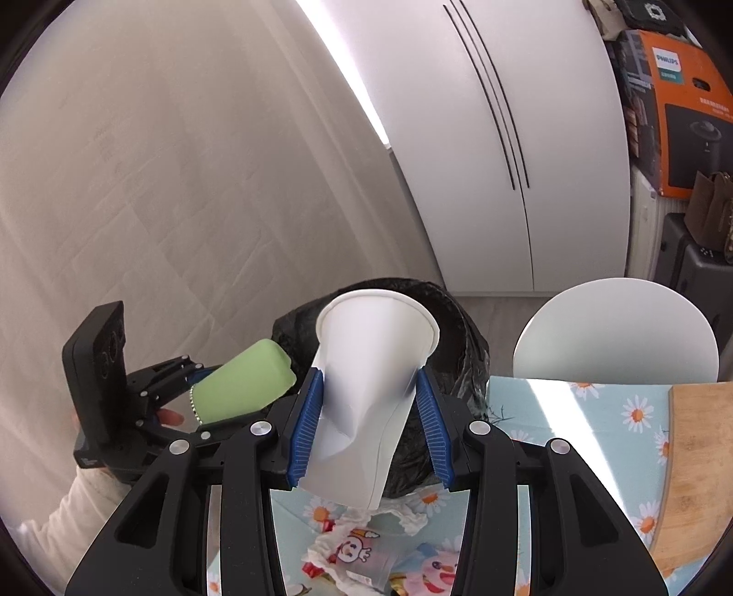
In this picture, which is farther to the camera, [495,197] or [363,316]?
[495,197]

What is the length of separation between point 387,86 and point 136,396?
121.5 centimetres

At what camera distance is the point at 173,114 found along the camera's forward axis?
16.24 inches

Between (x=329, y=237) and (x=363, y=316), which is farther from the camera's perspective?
(x=329, y=237)

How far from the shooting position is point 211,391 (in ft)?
0.617

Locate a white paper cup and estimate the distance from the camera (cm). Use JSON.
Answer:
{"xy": [371, 390], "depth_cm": 10.5}

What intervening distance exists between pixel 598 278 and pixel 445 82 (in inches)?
43.18

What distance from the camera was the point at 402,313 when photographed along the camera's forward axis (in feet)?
0.363

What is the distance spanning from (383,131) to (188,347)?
1096mm

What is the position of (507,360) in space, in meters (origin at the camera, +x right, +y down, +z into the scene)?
(0.646, 0.253, 1.154)

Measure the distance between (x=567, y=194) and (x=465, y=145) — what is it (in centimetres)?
45.9

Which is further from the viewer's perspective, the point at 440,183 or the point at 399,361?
the point at 440,183

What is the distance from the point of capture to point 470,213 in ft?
3.792

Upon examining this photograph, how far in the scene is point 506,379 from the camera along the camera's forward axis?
14.39 inches

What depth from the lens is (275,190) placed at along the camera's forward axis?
0.663 meters

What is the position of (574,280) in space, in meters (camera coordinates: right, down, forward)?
(1.013, -0.119, 1.093)

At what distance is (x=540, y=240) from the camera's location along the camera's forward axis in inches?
41.77

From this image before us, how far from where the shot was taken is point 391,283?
342 millimetres
